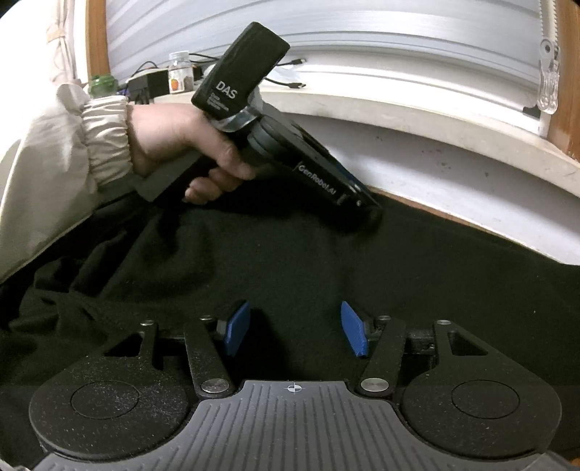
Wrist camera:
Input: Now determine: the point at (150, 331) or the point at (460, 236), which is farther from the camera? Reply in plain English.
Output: I'd go with the point at (460, 236).
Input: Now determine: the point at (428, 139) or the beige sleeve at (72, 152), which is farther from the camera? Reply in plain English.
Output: I'd go with the point at (428, 139).
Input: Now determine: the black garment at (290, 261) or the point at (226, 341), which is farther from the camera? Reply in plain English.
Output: I'd go with the black garment at (290, 261).
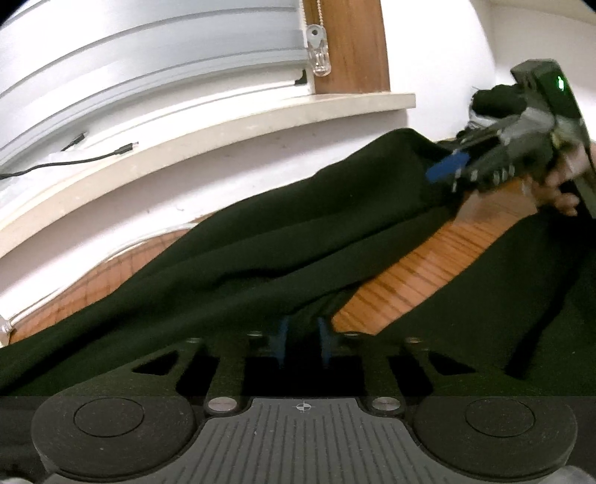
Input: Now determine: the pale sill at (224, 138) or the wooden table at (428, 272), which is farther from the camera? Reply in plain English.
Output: I'd go with the pale sill.
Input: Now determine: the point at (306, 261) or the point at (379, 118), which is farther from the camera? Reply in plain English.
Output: I'd go with the point at (379, 118).
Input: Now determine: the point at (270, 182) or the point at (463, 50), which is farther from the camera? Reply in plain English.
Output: I'd go with the point at (463, 50).
